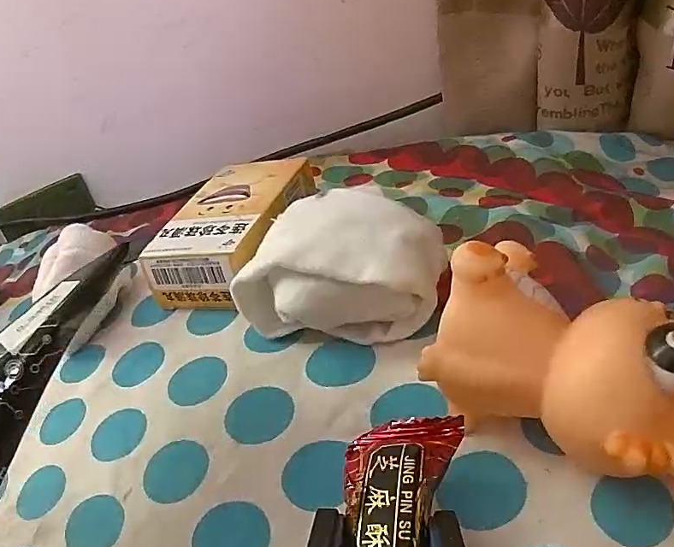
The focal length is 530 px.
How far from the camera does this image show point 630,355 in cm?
9.8

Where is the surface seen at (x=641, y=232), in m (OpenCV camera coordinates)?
(0.131, -0.024, 0.204)

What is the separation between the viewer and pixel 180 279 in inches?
8.37

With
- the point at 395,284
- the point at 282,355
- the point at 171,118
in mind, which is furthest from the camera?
the point at 171,118

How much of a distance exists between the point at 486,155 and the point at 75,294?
229mm

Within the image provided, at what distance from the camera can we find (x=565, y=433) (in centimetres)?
10.7

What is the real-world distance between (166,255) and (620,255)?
18.5 centimetres

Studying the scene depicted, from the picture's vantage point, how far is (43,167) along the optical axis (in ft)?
1.168

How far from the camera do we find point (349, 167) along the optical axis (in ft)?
1.025

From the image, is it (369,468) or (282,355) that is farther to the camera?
(282,355)

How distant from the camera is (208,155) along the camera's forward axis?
0.345m

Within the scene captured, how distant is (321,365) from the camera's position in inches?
7.00

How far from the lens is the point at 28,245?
0.350 meters

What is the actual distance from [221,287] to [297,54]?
0.172 meters

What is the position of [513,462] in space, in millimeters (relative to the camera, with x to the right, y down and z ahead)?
(48, 50, 130)

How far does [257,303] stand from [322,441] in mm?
56

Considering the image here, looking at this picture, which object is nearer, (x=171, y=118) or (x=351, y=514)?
(x=351, y=514)

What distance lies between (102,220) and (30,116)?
0.105m

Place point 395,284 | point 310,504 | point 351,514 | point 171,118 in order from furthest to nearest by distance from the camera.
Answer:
point 171,118, point 395,284, point 310,504, point 351,514

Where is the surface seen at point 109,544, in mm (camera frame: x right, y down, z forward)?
(-73, 78, 135)

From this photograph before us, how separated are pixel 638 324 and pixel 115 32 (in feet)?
1.104

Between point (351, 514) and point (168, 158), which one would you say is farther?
point (168, 158)

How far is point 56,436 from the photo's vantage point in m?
0.179
